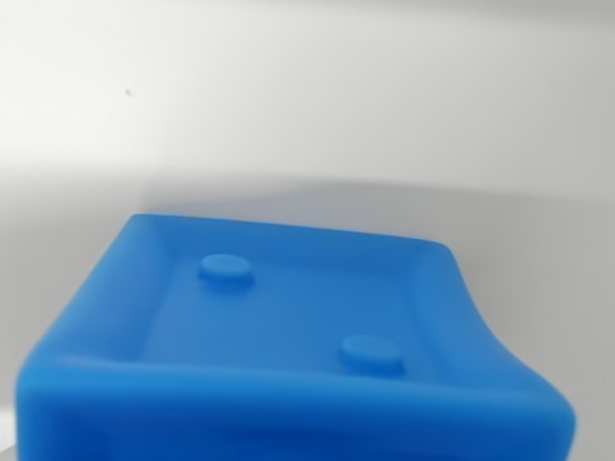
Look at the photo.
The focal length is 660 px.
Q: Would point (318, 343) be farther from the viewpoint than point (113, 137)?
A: No
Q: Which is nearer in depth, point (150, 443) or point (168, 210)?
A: Point (150, 443)
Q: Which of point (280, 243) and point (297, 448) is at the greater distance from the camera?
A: Point (280, 243)
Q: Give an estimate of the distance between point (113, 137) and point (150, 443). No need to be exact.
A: 6 cm
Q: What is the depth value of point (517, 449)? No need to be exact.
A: 7 cm
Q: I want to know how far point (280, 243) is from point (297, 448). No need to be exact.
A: 4 cm
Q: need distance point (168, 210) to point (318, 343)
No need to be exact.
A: 4 cm
